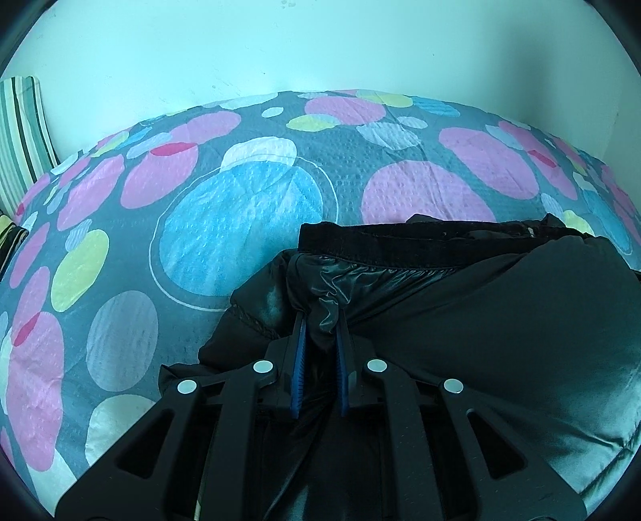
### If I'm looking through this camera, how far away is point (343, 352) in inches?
3.2 in.

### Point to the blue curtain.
I can't spot any blue curtain.

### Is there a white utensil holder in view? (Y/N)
N.

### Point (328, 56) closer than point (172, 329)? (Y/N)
N.

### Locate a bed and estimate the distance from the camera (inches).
(200, 209), 7.7 in

